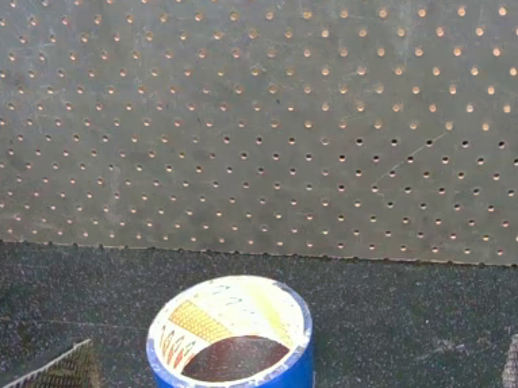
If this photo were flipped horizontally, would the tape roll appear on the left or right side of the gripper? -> Right.
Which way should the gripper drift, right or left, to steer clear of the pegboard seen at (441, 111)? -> Left.
